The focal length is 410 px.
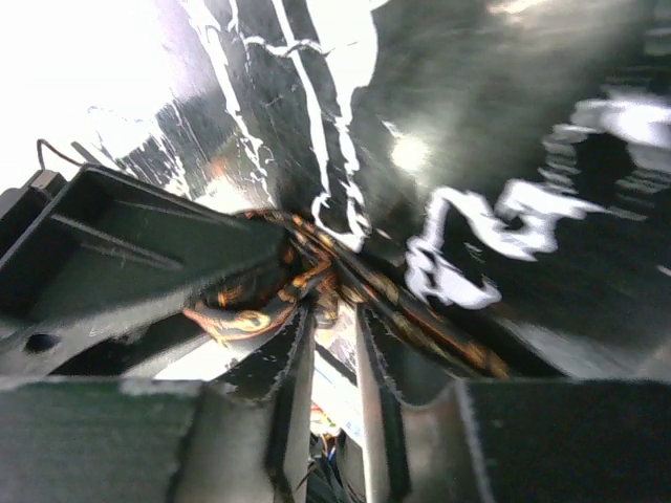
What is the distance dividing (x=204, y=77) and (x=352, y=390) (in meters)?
0.291

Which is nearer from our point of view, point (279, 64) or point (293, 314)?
point (279, 64)

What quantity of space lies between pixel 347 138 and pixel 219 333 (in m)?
0.085

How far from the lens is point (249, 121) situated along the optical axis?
11.8 centimetres

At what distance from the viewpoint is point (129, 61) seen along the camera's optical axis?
15.7 centimetres

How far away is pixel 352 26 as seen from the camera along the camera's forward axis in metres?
0.065

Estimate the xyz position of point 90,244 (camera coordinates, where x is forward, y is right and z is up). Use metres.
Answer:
(0.148, -0.090, 0.004)

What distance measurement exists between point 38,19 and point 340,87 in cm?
23.0

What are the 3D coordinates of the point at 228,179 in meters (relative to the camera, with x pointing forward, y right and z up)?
(0.175, -0.048, 0.032)

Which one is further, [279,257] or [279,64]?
[279,257]

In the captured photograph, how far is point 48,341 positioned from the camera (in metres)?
0.125

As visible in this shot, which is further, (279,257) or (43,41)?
(43,41)

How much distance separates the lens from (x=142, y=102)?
0.606 feet

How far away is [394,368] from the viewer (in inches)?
3.52

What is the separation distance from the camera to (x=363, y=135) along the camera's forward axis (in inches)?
3.29

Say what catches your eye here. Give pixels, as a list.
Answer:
- bunched cloth (263,304)

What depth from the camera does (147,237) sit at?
149 millimetres
